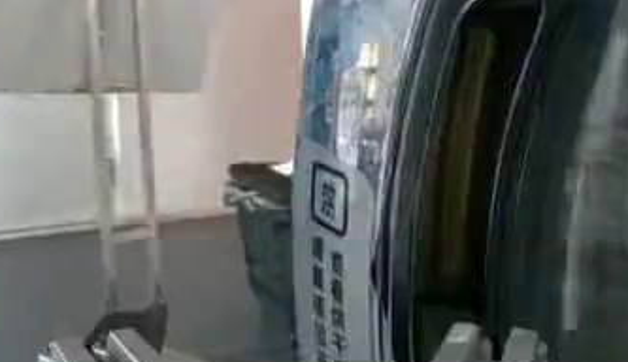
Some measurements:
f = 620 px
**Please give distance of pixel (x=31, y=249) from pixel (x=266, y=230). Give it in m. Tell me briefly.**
approx 1.49 meters

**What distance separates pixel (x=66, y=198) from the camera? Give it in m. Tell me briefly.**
I'd estimate 2.91 meters.

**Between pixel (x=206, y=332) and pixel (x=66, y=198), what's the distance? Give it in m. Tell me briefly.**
It comes to 1.64 meters.

